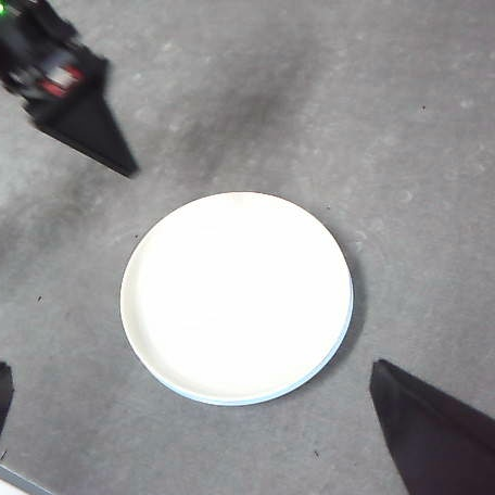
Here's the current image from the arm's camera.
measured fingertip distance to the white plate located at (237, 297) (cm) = 33.8
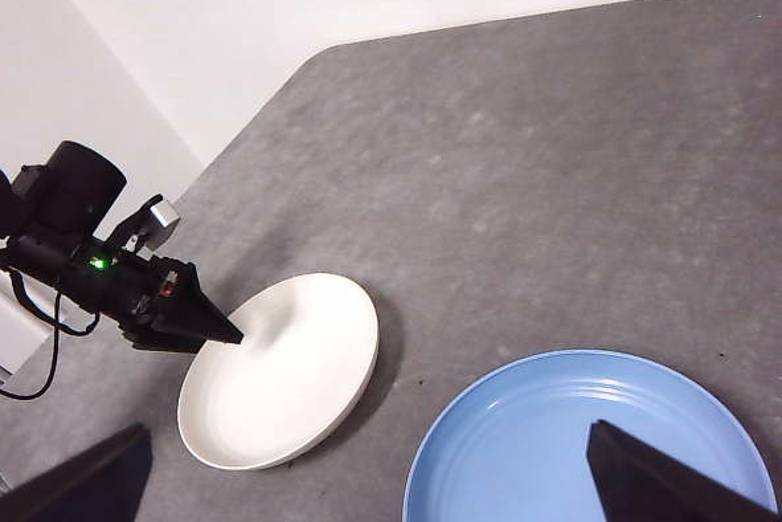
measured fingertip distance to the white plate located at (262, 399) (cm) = 41.8
